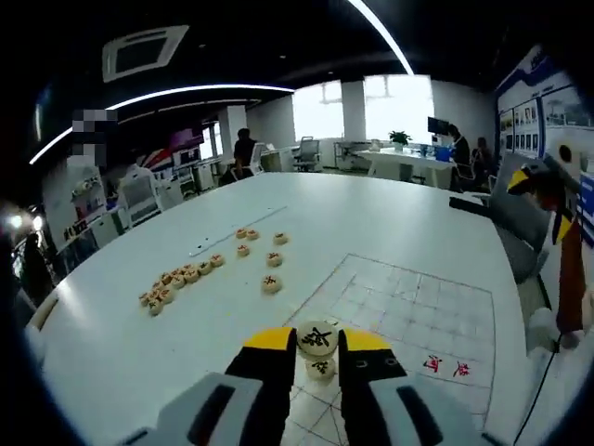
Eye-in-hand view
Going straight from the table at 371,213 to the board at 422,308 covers 30 centimetres.
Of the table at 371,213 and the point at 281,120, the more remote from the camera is the point at 281,120.
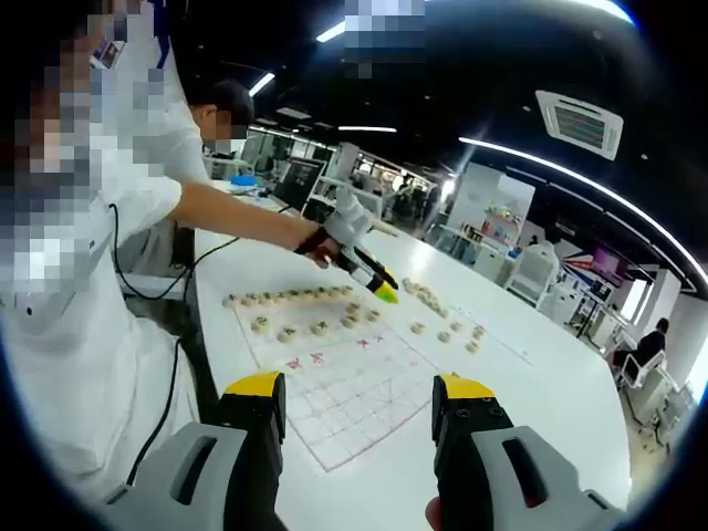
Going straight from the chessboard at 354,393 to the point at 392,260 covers 62 centimetres.
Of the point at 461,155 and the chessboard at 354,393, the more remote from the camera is the point at 461,155.
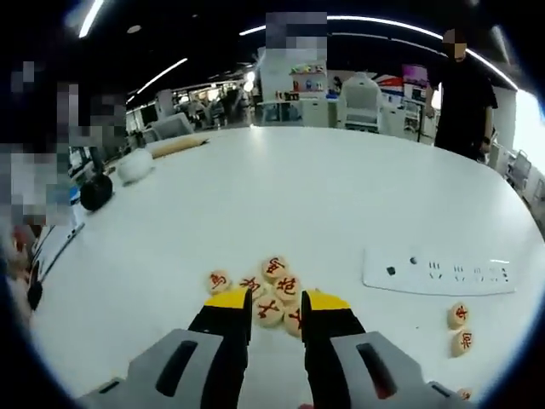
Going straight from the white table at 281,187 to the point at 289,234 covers 11 centimetres.
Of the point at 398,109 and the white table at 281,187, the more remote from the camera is the point at 398,109.
